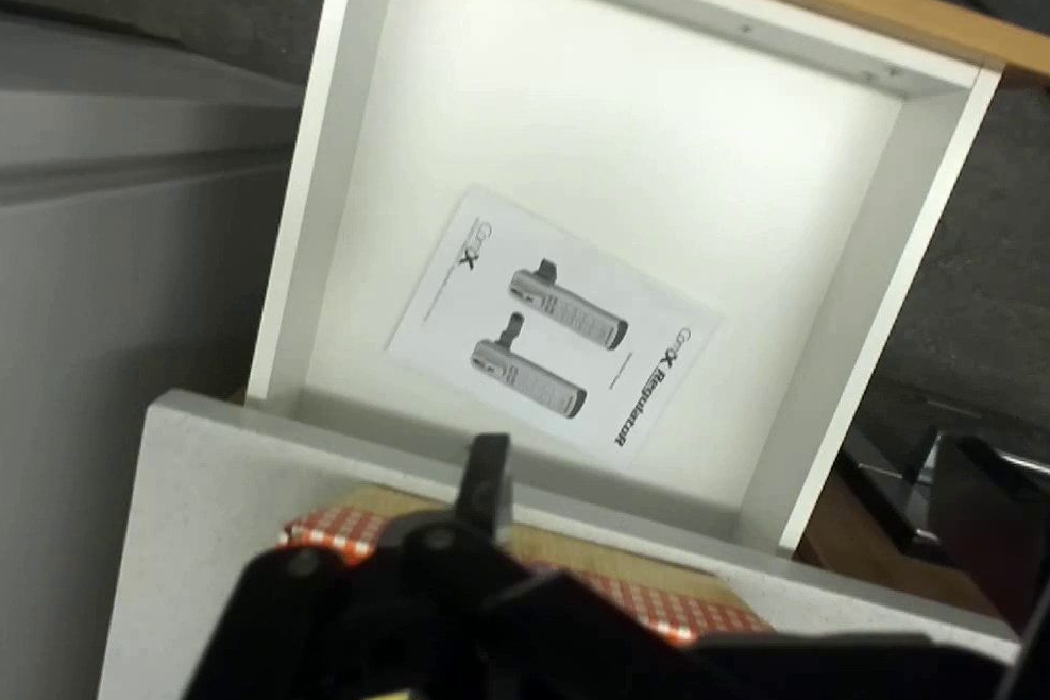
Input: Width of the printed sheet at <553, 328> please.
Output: 14.8 centimetres.
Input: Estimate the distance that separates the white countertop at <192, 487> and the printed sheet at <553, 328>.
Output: 27.2 centimetres.
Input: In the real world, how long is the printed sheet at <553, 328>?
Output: 21.7 centimetres.
